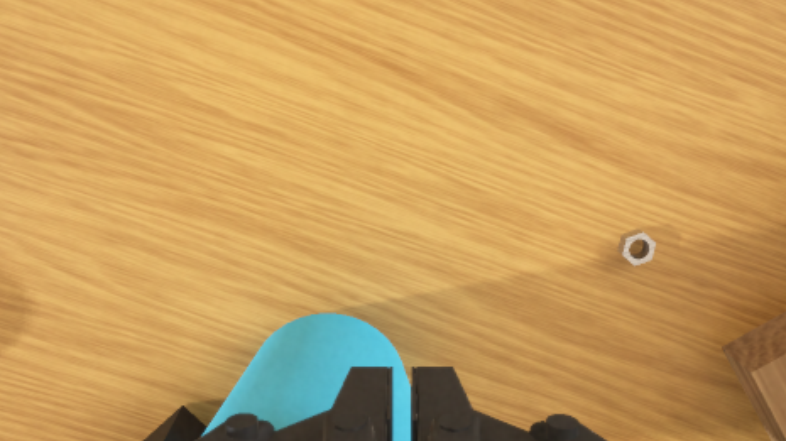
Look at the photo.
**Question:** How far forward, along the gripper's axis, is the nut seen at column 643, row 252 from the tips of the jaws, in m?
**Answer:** Approximately 0.102 metres.

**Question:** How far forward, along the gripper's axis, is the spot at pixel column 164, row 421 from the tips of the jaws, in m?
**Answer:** Approximately 0.098 metres.

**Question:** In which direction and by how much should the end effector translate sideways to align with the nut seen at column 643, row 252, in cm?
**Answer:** 7.7 centimetres to the right, approximately.

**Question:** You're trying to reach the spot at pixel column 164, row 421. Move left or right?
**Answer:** Left, as far as I can tell.

